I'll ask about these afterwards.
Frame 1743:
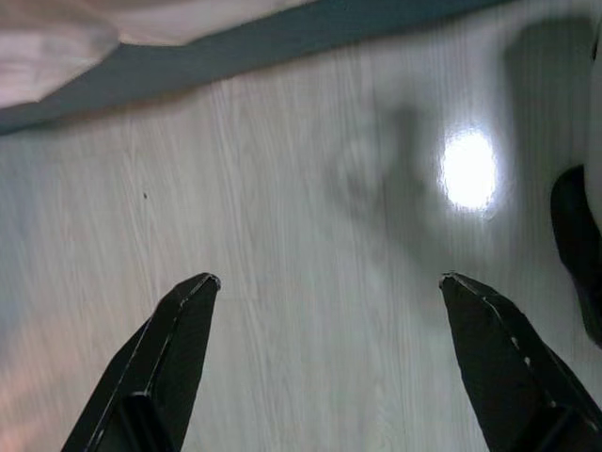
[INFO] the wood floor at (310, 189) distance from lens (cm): 50.4
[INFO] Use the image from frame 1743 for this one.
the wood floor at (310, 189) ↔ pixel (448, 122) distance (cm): 18.4
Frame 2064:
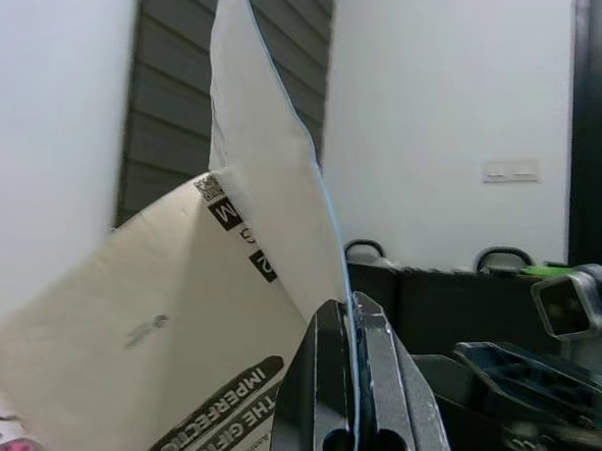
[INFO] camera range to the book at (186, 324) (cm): 13.8
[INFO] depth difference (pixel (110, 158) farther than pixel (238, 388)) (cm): 74.4
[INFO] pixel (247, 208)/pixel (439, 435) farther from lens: pixel (247, 208)
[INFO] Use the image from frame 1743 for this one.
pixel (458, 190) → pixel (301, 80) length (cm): 23.4
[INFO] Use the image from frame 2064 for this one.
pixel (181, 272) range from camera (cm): 14.1
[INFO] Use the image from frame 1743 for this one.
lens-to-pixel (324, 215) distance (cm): 50.5
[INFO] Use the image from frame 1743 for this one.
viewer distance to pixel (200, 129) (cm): 53.7
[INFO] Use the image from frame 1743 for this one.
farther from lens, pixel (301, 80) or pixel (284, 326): pixel (284, 326)
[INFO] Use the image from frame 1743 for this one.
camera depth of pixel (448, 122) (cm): 43.9
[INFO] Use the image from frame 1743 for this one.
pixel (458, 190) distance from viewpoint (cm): 45.2
